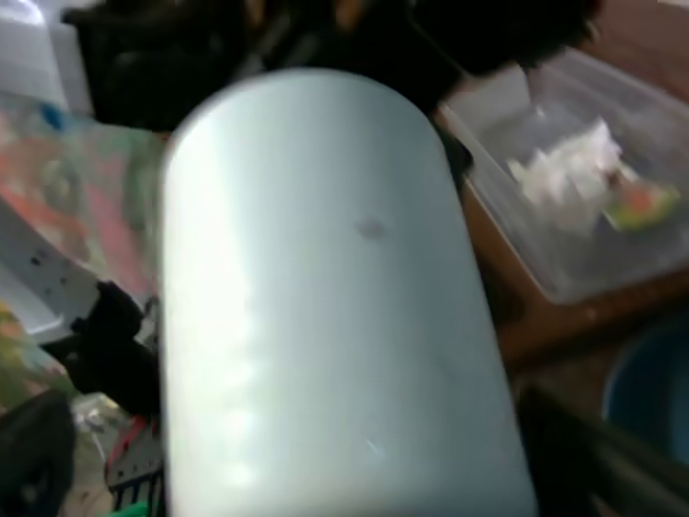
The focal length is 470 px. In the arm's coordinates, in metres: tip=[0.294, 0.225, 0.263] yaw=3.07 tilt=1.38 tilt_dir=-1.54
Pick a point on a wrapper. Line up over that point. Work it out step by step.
Wrapper: at (584, 178)
Going straight down, the gripper lands at: (284, 427)
Offset right in the picture ≈ 0.181 m
Offset up in the picture ≈ 0.318 m
Picture right, in the arm's axes = (cos(yaw), sin(yaw)) = (cos(3.07), sin(3.07)) = (-0.997, 0.072)
Picture up, in the arm's axes = (-sin(yaw), cos(yaw)) = (-0.072, -0.997)
Move = offset right × picture right + offset up × picture up = 0.181 × (-0.997, 0.072) + 0.318 × (-0.072, -0.997) = (-0.203, -0.304) m
Target = tip + move = (0.294, 0.225) + (-0.203, -0.304) = (0.091, -0.079) m
Length of the move = √((-0.203)² + (-0.304)²) = 0.366 m
Lined up already (within 0.02 m)? 0.366 ≥ 0.02, so no
